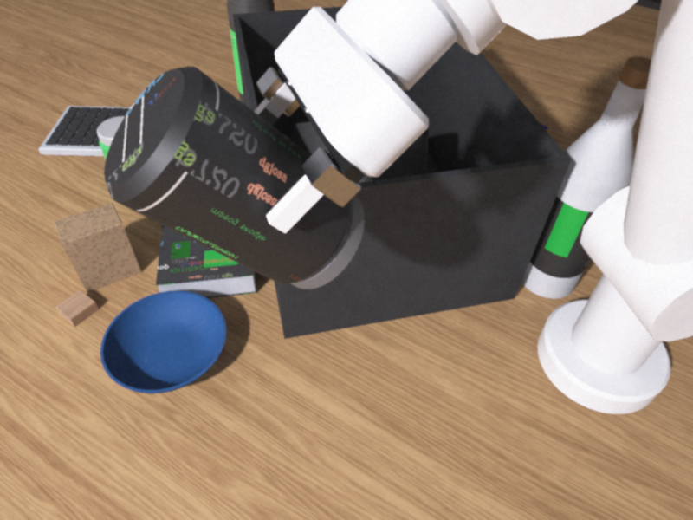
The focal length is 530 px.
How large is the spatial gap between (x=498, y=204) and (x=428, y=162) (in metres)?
0.344

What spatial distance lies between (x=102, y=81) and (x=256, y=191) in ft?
3.058

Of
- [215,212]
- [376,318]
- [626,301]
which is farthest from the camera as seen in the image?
[376,318]

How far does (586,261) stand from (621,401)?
0.564ft

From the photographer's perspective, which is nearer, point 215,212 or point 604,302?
point 215,212

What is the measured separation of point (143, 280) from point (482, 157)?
0.474 meters

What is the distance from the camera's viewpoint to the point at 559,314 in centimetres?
63.0

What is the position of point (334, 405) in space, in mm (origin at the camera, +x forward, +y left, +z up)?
(582, 13, -159)

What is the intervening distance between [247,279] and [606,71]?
902mm

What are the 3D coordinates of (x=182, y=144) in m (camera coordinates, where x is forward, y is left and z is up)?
(0.241, 0.074, 0.052)

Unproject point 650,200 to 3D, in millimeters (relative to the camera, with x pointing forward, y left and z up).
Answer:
(408, -234, 46)

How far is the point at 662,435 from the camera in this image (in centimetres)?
56.7

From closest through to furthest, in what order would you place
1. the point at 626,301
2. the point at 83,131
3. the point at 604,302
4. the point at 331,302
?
1. the point at 626,301
2. the point at 604,302
3. the point at 331,302
4. the point at 83,131

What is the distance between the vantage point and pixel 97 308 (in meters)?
0.659

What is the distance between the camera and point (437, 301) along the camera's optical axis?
25.72 inches

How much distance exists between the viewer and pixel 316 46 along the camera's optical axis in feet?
0.934

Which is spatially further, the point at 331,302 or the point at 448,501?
the point at 331,302

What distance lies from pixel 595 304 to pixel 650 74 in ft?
0.862

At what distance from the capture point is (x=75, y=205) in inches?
31.15

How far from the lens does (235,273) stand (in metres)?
0.662

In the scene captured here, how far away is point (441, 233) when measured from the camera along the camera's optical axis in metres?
0.564

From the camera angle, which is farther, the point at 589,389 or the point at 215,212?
the point at 589,389

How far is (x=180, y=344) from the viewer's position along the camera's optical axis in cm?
62.6
